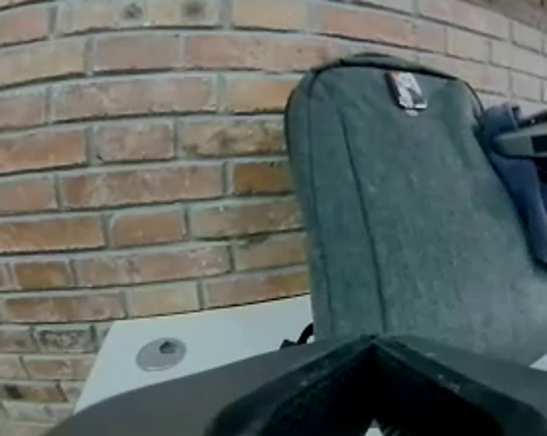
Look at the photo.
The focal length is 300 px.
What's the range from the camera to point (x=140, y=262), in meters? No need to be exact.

0.45 meters

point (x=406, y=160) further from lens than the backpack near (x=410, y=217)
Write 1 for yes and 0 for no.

1

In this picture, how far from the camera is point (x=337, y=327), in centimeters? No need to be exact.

23 centimeters

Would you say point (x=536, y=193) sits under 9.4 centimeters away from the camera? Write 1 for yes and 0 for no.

0

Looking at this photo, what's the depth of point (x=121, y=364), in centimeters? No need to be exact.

37 centimeters

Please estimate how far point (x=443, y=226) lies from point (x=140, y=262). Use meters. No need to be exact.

0.41 meters

